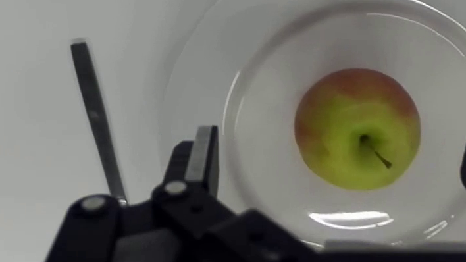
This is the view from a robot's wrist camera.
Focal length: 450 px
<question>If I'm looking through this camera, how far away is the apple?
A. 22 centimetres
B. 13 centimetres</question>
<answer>A</answer>
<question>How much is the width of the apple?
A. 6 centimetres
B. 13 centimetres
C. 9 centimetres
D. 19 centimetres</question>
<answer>A</answer>
